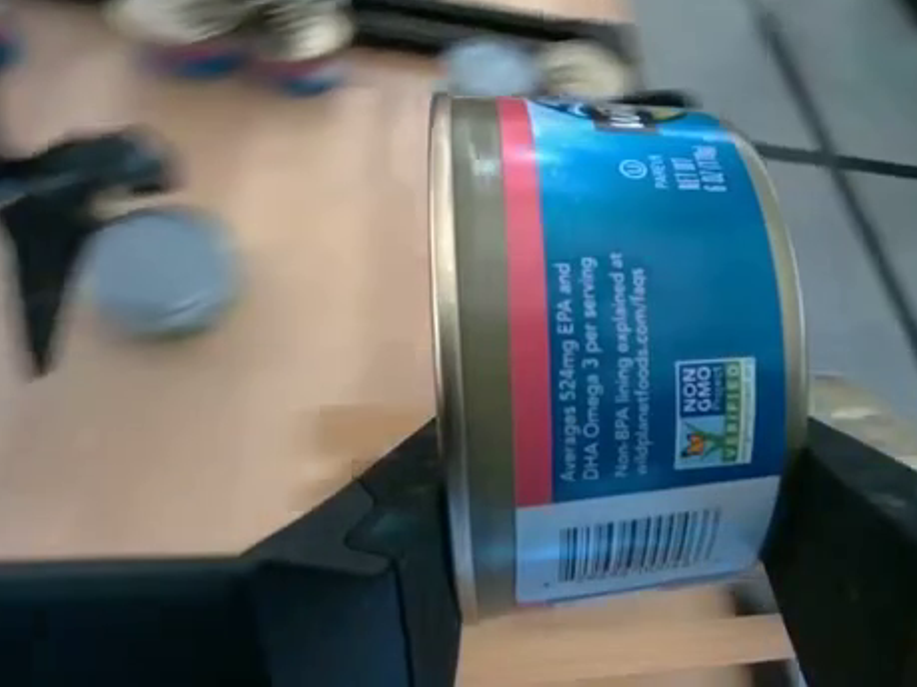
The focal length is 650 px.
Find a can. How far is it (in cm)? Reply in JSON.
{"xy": [620, 336], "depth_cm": 7.5}
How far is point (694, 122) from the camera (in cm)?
9.3
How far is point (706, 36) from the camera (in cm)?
247.6
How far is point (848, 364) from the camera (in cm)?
169.0
